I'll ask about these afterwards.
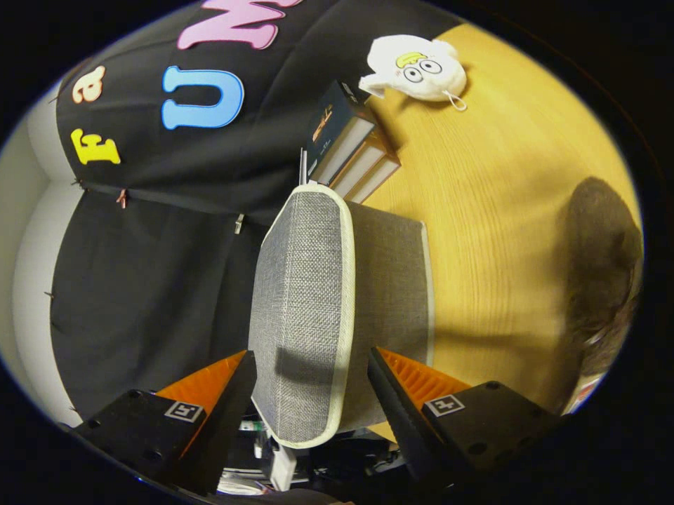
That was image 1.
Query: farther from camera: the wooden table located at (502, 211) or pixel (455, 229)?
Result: pixel (455, 229)
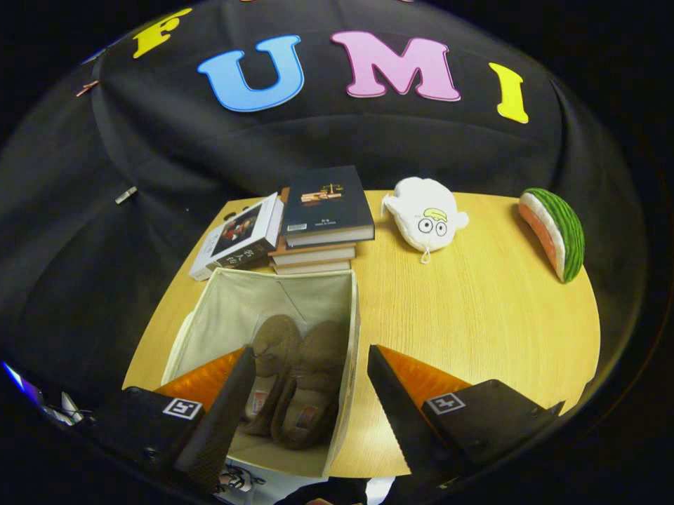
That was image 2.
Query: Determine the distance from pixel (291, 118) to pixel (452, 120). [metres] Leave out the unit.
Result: 0.500
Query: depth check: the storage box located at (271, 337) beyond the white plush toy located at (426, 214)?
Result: no
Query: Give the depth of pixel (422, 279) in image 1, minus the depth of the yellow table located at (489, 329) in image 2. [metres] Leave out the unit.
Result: -0.077
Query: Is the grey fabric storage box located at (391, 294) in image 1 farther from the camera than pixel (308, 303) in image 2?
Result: no
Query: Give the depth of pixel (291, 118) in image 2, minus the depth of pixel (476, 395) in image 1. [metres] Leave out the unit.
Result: 0.513
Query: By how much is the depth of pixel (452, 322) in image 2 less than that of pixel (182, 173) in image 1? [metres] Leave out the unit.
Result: 0.441
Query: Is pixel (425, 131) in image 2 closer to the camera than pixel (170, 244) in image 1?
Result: yes
